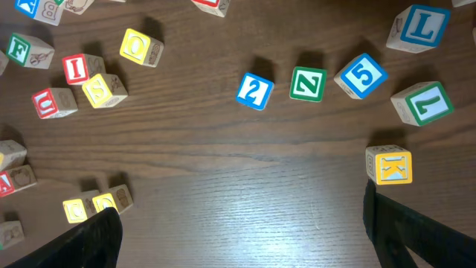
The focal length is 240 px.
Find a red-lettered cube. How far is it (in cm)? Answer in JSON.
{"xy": [83, 65], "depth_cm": 26.8}
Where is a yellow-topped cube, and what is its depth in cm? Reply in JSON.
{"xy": [105, 89], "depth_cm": 26.8}
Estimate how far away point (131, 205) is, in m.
0.317
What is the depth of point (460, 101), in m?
0.230
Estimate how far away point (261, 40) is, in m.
0.257
